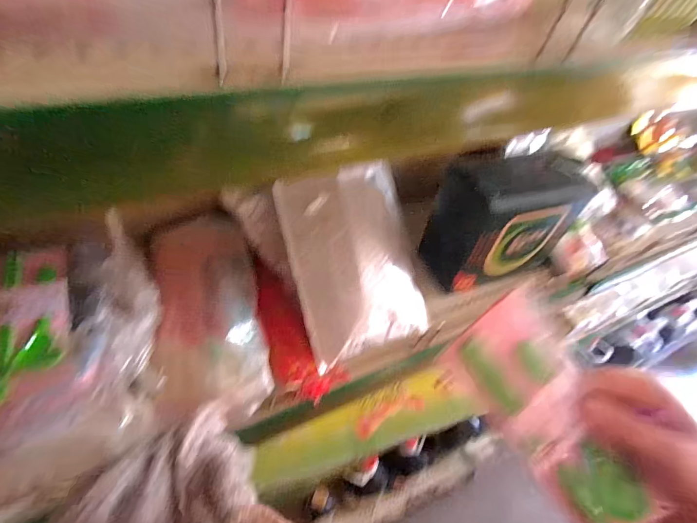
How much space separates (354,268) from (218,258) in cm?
17.7

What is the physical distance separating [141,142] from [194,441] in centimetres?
36.0

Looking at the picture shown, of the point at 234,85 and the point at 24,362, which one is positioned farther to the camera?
the point at 24,362

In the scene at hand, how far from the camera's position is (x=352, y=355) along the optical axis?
45.9 centimetres

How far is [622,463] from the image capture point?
9.27 inches

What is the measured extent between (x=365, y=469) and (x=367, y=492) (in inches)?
7.19

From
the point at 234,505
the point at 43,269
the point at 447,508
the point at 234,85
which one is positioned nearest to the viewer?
the point at 234,85

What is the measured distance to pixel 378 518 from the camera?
3.463 feet

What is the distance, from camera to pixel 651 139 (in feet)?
3.097

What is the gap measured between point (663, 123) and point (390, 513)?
53.09 inches

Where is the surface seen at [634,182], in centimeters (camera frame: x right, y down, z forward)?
(67.1, -18.6, 83.1)

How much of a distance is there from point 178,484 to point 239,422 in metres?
0.105

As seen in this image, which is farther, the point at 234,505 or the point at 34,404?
the point at 34,404

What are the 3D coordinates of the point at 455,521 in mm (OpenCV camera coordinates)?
(351, 849, 1158)

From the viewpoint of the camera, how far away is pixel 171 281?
0.425 m

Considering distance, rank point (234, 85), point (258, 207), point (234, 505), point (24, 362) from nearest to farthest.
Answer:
1. point (234, 85)
2. point (234, 505)
3. point (24, 362)
4. point (258, 207)

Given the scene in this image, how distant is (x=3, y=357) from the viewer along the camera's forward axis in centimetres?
31.1

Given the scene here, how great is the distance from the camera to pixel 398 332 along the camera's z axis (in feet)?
1.604

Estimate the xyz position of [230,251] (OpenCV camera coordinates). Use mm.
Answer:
(-157, -14, 473)

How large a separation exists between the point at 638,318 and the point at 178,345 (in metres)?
1.315

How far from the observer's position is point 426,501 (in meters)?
1.165

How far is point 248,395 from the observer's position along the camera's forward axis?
378mm

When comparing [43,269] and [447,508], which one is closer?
[43,269]
